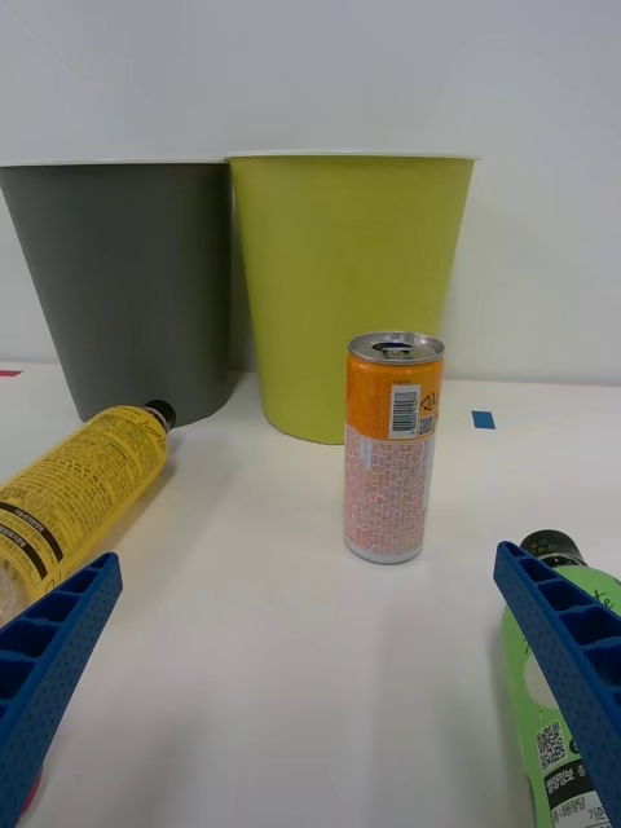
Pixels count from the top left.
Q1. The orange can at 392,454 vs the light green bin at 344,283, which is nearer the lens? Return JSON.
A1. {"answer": "orange can"}

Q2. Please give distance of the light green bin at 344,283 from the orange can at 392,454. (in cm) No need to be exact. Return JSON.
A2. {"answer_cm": 16}

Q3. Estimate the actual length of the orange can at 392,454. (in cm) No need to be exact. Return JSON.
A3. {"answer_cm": 14}

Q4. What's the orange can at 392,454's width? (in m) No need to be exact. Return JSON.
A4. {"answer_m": 0.05}

